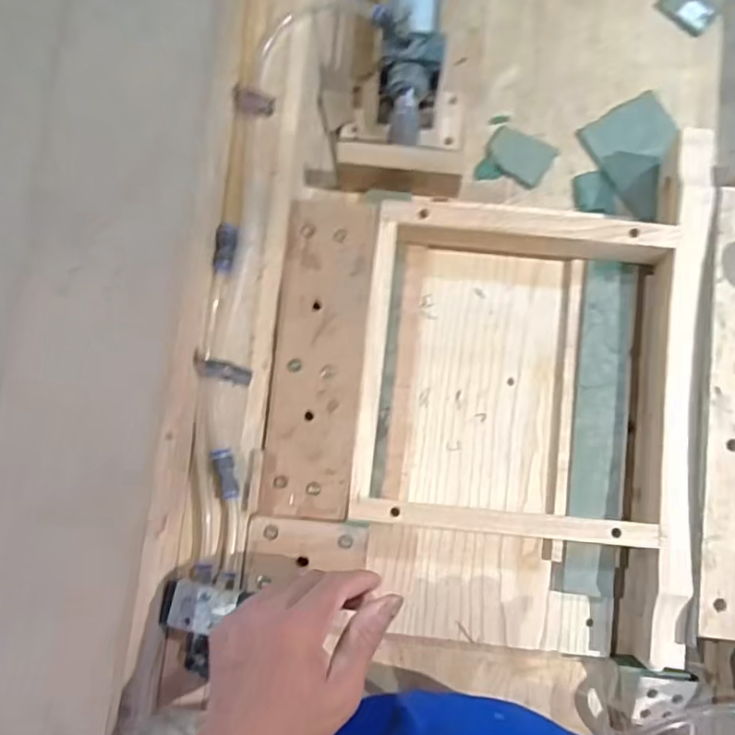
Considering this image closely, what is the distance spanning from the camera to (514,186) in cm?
64.5

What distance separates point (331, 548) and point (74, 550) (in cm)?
19.2

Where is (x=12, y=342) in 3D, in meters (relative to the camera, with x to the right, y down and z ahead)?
(-0.261, -0.016, 0.458)

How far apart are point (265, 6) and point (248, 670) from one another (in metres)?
0.553

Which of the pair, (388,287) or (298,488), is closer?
(298,488)

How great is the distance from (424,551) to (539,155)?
42.2 centimetres

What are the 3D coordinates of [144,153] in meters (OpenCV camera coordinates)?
(-0.170, -0.161, 0.488)

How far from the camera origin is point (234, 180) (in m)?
0.540

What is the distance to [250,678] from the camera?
33.7 centimetres

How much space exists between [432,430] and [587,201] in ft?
0.951

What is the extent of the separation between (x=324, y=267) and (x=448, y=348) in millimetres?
142

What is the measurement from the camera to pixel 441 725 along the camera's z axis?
0.389 meters

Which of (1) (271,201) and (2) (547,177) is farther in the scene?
(2) (547,177)

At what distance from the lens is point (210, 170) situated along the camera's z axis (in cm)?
51.6

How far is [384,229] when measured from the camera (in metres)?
0.564

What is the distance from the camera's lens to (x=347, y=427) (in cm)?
52.7

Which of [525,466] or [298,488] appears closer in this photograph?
[298,488]

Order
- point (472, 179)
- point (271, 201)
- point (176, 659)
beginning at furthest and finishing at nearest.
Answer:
1. point (472, 179)
2. point (271, 201)
3. point (176, 659)

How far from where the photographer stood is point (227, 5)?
0.532 meters

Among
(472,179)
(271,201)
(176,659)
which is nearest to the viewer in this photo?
(176,659)

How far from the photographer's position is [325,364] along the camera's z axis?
1.767 feet

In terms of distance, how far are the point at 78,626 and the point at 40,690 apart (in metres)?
0.045

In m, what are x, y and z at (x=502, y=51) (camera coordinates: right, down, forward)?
(0.144, -0.329, 0.669)
